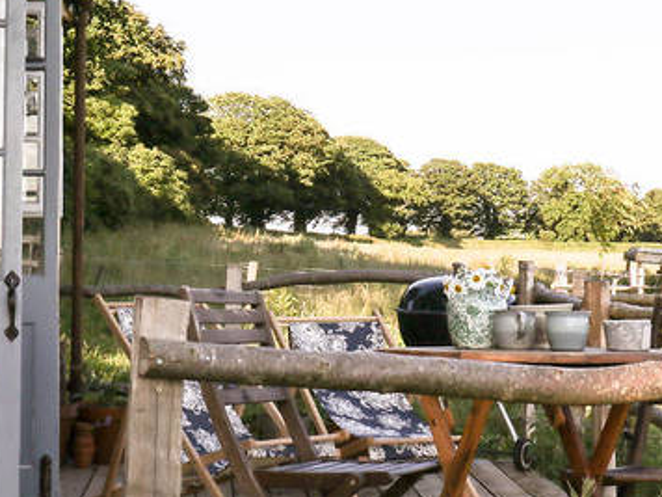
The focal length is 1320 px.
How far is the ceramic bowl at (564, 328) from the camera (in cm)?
406.2
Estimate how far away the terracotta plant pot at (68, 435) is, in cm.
657.4
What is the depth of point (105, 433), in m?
6.59
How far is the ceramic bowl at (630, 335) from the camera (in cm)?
420.3
